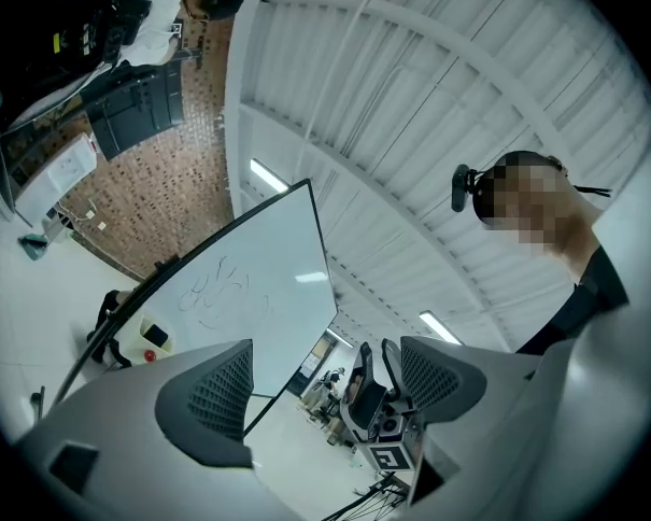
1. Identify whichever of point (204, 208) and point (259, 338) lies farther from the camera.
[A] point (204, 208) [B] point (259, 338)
A
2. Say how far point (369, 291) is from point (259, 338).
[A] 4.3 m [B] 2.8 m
B
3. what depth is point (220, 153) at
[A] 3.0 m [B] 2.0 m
B
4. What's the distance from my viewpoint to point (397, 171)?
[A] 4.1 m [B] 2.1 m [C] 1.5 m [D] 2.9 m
C
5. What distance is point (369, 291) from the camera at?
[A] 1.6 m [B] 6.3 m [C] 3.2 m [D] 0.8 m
C
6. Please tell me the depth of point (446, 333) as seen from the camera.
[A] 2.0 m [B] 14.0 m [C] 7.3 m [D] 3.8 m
A
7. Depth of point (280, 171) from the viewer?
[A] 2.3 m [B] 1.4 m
A
